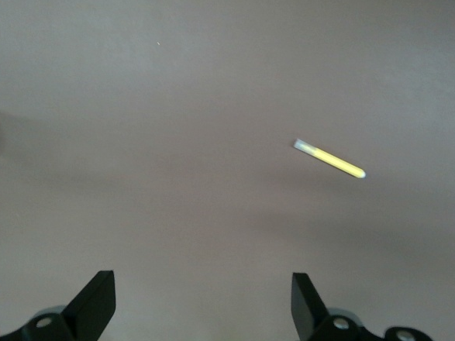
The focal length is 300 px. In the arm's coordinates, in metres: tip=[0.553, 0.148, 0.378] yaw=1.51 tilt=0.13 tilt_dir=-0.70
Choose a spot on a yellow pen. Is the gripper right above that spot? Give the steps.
Yellow pen: pixel (329, 160)
Where the gripper would land: (234, 157)
Offset right in the image ≈ 0.164 m
Offset up in the image ≈ -0.003 m
Image right, in the arm's axes = (cos(yaw), sin(yaw)) = (cos(1.51), sin(1.51)) = (0.061, 0.998)
Image up, in the arm's axes = (-sin(yaw), cos(yaw)) = (-0.998, 0.061)
Move = offset right * image right + offset up * image up = 0.164 * (0.061, 0.998) + (-0.003) * (-0.998, 0.061) = (0.013, 0.163) m
Target = tip + move = (0.553, 0.148) + (0.013, 0.163) = (0.566, 0.311) m
Distance to move = sqrt(0.013^2 + 0.163^2) = 0.164 m
Lined up (within 0.02 m)? 0.164 >= 0.02, so no
